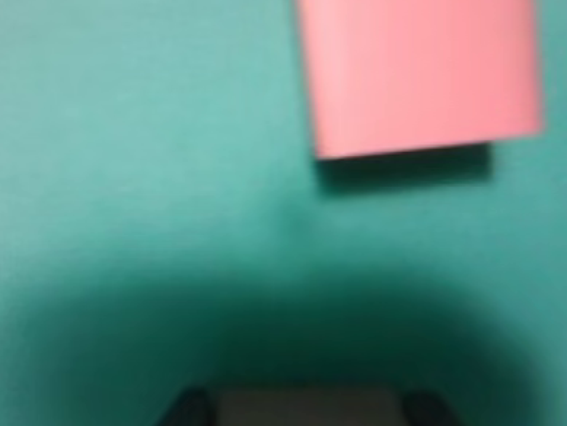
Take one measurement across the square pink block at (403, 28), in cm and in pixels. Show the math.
Real size ≈ 3.2 cm
Edges: (303, 35), (534, 20)
Apparent size = √((534 - 303)² + (35 - 20)²) = 231 px
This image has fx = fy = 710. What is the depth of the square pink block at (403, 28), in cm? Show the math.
Depth = focal length · real size / apparent size = 710 · 3.2 / 231 = 9.8 cm
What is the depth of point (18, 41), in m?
0.122
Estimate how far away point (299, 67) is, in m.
0.124
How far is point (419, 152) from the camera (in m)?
0.128
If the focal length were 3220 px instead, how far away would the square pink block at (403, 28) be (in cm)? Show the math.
Depth = focal length · real size / apparent size = 3220 · 3.2 / 231 = 44.6 cm
